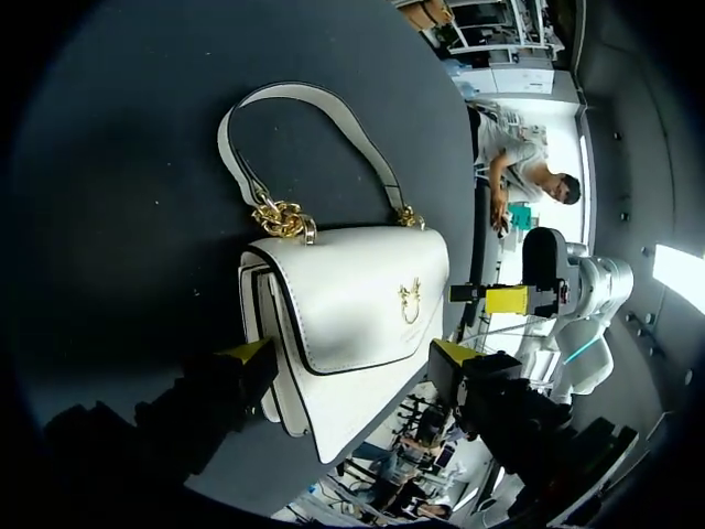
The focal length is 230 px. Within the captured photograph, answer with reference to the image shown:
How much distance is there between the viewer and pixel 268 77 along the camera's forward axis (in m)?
0.11

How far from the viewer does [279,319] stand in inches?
3.82

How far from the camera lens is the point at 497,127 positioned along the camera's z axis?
1164mm

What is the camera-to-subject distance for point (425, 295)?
0.635ft

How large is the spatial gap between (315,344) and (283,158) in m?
0.11

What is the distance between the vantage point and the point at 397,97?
0.23 metres

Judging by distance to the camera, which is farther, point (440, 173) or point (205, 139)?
point (440, 173)

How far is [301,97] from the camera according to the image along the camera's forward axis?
0.13 meters

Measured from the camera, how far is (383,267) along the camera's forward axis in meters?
0.14

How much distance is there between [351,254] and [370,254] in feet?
0.05

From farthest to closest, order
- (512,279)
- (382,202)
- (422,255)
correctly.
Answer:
(512,279), (382,202), (422,255)

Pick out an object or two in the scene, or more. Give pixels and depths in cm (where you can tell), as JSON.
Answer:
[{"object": "strap", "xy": [321, 103], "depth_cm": 14.1}, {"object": "gold chain", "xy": [283, 219]}, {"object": "bag", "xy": [353, 309], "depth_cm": 12.1}]

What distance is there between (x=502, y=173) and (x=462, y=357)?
159.6cm

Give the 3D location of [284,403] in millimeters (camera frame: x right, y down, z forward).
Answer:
(-40, 83, 115)

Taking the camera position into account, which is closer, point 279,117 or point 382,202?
point 279,117

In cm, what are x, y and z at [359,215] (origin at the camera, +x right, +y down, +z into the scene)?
(0.7, -4.0, 19.7)

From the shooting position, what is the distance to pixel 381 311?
0.14 metres

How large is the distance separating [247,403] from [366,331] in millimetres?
79
